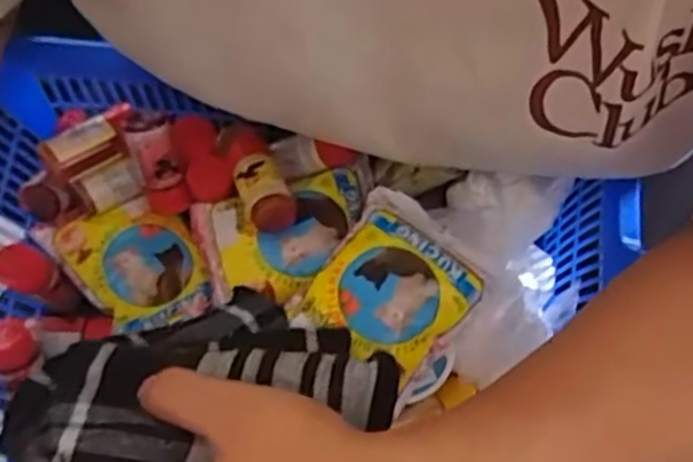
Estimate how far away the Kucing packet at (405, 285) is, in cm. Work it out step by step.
Opposite edges: (333, 254), (449, 371)
True size ≈ 7.8 cm
Size in pixels = √((449 - 333)² + (371 - 254)²) = 165 px
Focal length ≈ 770 px
Depth = focal length · true size / size in pixels = 770 · 7.8 / 165 = 36.4 cm
